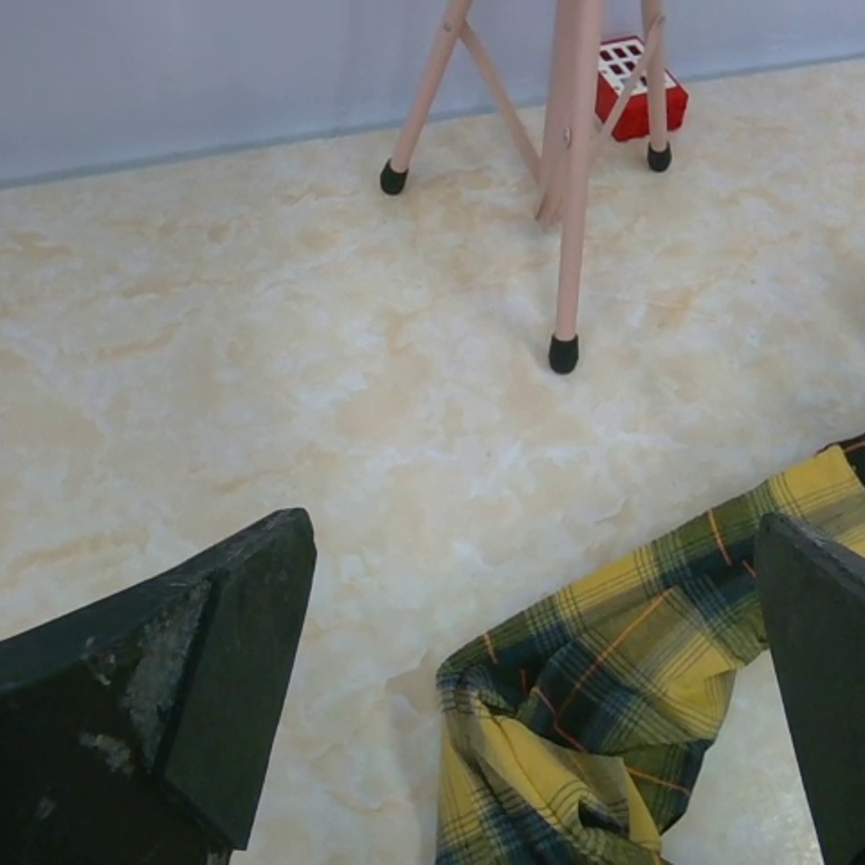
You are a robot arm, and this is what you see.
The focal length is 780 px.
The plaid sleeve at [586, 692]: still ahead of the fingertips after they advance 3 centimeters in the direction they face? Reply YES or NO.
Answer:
YES.
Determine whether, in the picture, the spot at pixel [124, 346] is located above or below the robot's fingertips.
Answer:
Above.
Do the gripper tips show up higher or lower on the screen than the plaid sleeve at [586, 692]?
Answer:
Higher.
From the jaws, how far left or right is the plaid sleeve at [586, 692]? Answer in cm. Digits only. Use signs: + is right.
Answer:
+2.8
